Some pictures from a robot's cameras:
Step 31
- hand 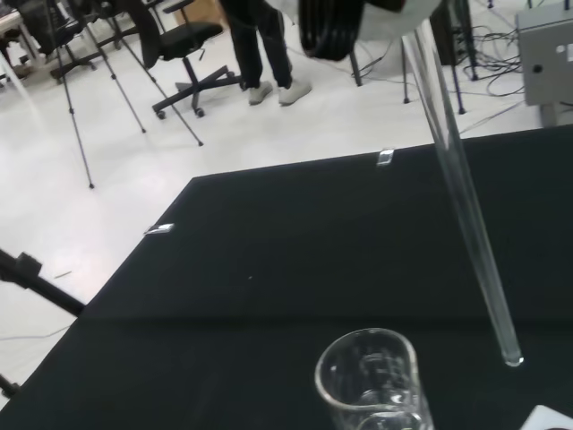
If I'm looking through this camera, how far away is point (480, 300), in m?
0.51

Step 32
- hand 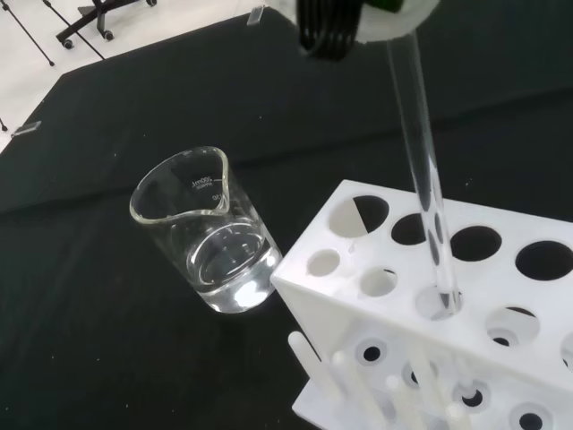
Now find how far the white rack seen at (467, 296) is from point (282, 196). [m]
0.25

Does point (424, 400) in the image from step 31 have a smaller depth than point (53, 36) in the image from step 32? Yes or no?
yes

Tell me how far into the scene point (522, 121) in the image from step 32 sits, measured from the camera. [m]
0.40

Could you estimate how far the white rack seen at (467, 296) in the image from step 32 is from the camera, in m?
0.22

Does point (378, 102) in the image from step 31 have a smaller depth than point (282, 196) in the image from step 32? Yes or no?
no

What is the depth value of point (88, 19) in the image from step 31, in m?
5.35

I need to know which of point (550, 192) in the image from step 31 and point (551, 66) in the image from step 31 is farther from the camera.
point (551, 66) in the image from step 31

